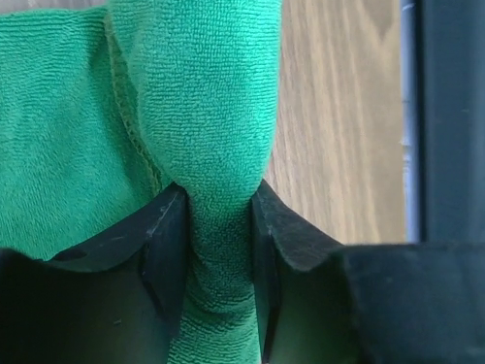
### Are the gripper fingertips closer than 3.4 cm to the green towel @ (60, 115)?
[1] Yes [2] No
[2]

